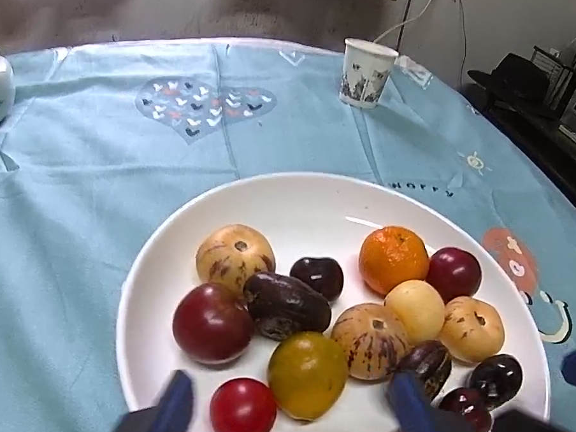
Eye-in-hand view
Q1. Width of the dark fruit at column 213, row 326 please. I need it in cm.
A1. Just about 3.8 cm.

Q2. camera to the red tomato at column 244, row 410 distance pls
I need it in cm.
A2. Roughly 16.2 cm from the viewpoint.

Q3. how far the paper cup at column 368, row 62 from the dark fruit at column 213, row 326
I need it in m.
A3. About 0.410 m, straight-line.

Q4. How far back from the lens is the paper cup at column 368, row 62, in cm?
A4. Somewhere near 43.5 cm.

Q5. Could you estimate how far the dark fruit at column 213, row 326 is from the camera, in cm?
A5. The depth is 18.0 cm.

